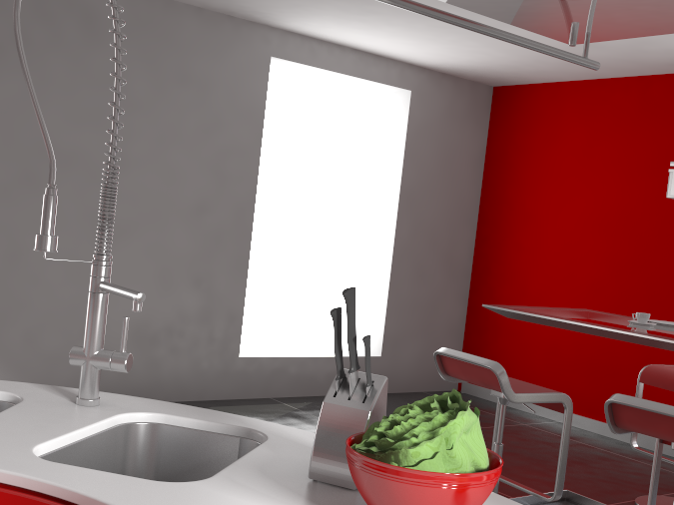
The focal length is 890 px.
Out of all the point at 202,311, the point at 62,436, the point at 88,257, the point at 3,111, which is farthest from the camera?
the point at 202,311

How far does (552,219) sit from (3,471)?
19.5ft

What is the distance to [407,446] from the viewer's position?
3.94ft

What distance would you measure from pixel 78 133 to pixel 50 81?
338 mm

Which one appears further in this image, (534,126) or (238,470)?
(534,126)

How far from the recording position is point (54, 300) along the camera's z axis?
5396 millimetres

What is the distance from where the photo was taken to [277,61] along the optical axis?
6.31 metres

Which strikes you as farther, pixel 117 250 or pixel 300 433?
pixel 117 250

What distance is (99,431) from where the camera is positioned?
171cm

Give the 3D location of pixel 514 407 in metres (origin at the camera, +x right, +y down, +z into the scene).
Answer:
(1.42, 1.24, 7.00)

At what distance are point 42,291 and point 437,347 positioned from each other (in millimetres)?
3340

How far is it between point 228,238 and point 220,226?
0.34 feet

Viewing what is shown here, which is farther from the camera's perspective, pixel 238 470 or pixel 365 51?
pixel 365 51

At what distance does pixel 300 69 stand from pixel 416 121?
1058 millimetres

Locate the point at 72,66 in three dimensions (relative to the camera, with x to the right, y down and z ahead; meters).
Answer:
(-1.58, -1.11, 5.33)

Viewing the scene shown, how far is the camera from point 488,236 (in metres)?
7.38

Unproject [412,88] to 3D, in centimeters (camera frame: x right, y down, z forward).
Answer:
(59, -128, 693)

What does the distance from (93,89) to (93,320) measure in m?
3.90

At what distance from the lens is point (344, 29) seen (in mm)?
5937

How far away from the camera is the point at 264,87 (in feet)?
20.1

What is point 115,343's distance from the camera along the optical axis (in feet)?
18.5

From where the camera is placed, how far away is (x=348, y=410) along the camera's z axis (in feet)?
4.80

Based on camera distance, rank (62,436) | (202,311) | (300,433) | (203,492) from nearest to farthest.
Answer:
(203,492) → (62,436) → (300,433) → (202,311)
